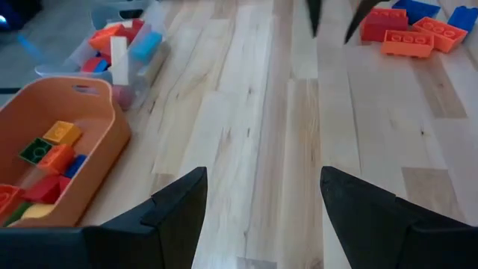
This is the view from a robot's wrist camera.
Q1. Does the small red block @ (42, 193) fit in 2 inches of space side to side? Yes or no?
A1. Yes.

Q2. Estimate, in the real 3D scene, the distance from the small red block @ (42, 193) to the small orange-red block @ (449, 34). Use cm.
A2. 59.3 centimeters.

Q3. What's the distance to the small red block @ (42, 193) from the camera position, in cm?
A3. 28.4 centimeters.

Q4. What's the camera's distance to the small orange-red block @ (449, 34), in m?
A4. 0.356 meters.

